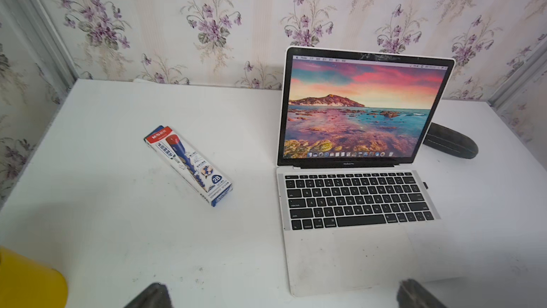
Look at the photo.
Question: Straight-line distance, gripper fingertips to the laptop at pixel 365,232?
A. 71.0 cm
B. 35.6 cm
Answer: B

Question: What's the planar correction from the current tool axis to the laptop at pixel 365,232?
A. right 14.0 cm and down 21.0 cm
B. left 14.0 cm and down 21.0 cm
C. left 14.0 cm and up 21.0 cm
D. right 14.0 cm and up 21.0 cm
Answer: A

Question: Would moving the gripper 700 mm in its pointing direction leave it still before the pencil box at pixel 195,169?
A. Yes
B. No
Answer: B

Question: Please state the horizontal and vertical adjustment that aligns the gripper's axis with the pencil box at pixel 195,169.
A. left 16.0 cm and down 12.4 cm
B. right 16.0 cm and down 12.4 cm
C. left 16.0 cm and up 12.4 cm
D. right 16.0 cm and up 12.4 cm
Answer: A

